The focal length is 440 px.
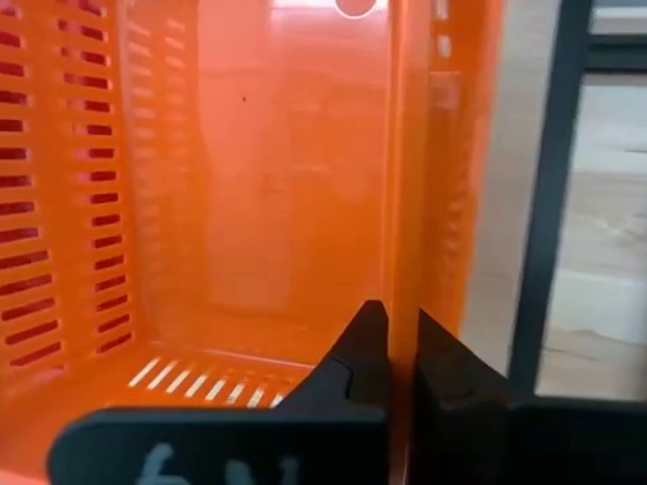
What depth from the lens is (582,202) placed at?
325 millimetres

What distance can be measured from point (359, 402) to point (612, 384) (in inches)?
13.59

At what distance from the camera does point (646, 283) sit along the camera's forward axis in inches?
12.23

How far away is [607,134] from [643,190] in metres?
0.049

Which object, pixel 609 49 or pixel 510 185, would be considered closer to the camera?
pixel 510 185

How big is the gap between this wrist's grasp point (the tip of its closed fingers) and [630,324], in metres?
0.300

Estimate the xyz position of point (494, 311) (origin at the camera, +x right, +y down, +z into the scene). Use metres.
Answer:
(0.081, 0.033, 0.205)

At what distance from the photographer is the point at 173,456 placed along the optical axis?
33 mm

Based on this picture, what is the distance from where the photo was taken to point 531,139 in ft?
0.654

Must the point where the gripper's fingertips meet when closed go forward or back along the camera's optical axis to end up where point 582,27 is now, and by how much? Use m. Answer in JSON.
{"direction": "forward", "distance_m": 0.080}

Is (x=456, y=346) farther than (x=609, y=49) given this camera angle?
No

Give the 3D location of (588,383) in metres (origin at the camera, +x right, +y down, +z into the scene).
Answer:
(0.202, 0.107, 0.322)

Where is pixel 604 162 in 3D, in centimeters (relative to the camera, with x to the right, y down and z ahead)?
(21.2, -6.0, 32.0)

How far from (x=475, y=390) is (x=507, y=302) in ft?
0.512

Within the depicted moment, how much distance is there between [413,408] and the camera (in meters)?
0.074

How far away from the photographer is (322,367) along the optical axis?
0.070 meters

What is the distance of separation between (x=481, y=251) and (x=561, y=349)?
0.593ft

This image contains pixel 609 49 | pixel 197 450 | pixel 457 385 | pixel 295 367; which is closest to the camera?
pixel 197 450

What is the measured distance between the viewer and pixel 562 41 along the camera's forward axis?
194mm

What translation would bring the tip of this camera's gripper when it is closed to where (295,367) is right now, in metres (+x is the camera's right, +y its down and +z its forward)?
(-0.025, 0.035, 0.080)

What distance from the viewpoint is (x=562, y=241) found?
0.329m

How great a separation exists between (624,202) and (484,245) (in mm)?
185

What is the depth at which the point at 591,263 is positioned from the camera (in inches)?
12.70

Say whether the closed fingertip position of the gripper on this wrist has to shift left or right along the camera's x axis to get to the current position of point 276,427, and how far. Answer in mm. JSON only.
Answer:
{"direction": "left", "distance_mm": 17}

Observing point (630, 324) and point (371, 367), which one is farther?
point (630, 324)

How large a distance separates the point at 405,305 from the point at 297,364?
12.3cm

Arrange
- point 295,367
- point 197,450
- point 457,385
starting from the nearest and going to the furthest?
point 197,450 → point 457,385 → point 295,367
